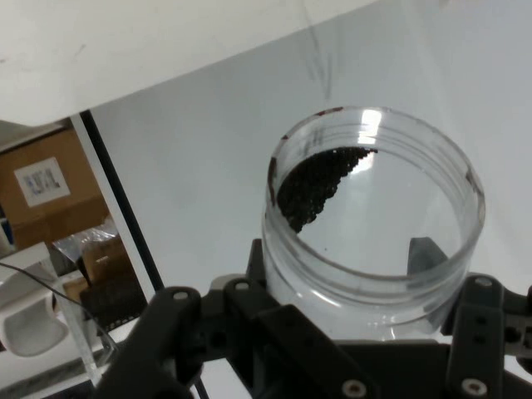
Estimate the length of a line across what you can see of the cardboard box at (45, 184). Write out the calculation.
True span ≈ 22.4 cm
Edges: (30, 143), (65, 236)
Apparent span = sqrt((65 - 30)^2 + (236 - 143)^2) = 99 px
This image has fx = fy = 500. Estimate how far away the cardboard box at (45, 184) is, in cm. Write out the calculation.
Distance from the camera = focal length * true span / apparent span = 500 * 22.4 / 99 = 113.1 cm
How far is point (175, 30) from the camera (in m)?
0.503
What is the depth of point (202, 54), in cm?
63.1
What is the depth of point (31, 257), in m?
1.013
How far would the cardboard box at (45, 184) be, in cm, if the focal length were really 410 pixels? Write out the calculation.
Distance from the camera = focal length * true span / apparent span = 410 * 22.4 / 99 = 92.8 cm
